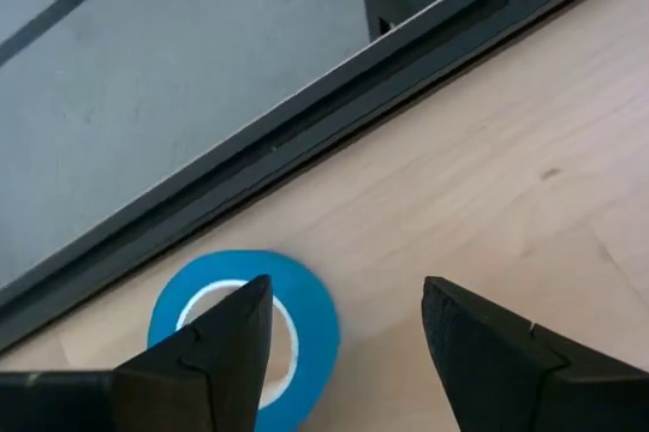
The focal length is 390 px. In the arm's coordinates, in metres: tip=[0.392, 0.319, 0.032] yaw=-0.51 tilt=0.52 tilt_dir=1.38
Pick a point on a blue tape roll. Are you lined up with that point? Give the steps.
Blue tape roll: pixel (301, 294)
Where the gripper would land: (352, 285)
Offset right in the picture: about -0.016 m
Offset up in the picture: about -0.003 m
Picture right, in the arm's axes = (cos(yaw), sin(yaw)) = (cos(-0.51), sin(-0.51)) = (0.873, -0.488)
Picture up, in the arm's axes = (-sin(yaw), cos(yaw)) = (0.488, 0.873)
Move = offset right * picture right + offset up * picture up = -0.016 * (0.873, -0.488) + (-0.003) * (0.488, 0.873) = (-0.015, 0.005) m
Target = tip + move = (0.392, 0.319) + (-0.015, 0.005) = (0.377, 0.324) m
Length of the move = sqrt((-0.015)^2 + 0.005^2) = 0.016 m
Lined up (within 0.02 m)? 0.016 < 0.02, so yes
